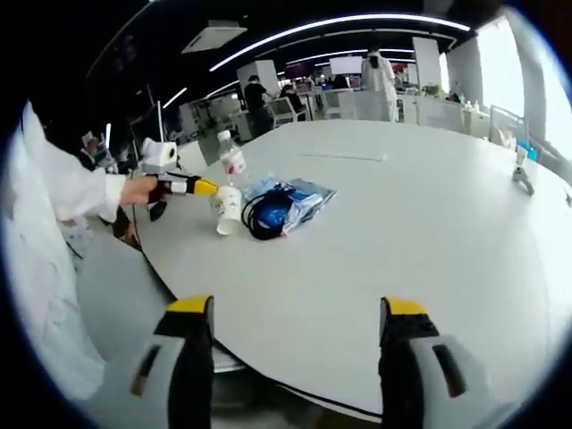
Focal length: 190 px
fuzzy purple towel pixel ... Not in frame.
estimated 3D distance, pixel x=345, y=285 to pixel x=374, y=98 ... 1.69 meters.
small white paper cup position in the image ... x=228, y=210
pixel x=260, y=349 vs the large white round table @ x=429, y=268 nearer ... Pixel x=260, y=349.
